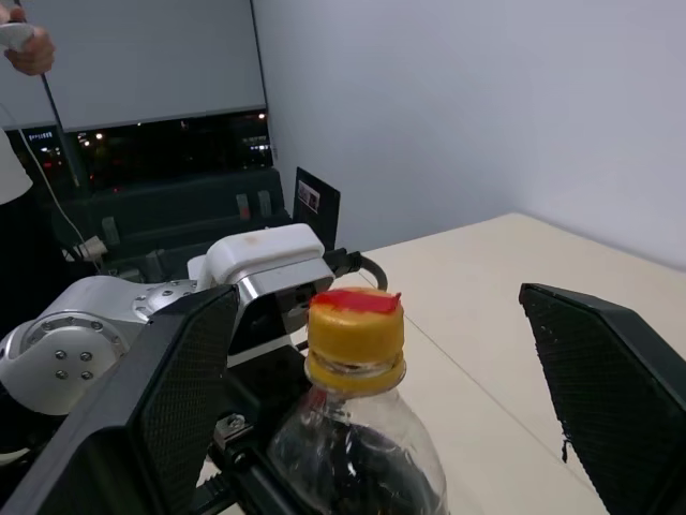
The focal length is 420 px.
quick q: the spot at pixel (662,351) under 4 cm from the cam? No
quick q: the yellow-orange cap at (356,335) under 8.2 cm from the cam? No
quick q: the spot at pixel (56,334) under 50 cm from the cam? Yes
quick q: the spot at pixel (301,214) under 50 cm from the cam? No
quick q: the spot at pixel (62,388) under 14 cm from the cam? No
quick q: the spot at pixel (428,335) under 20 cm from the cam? No
